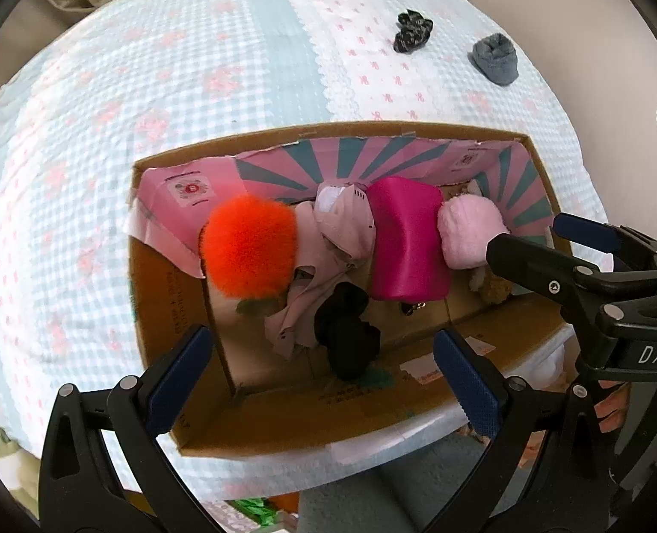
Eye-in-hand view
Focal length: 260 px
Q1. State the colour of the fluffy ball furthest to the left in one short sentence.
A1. The fluffy ball furthest to the left is orange.

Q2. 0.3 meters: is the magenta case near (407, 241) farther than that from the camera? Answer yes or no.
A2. no

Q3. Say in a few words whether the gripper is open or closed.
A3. The gripper is open.

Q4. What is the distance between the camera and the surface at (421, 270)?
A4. approx. 0.179 meters

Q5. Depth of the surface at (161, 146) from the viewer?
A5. approx. 0.209 meters

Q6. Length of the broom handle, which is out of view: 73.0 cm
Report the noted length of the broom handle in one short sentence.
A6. The broom handle is noted as 73.0 cm long.

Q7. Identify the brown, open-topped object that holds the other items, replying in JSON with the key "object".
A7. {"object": "cardboard box"}

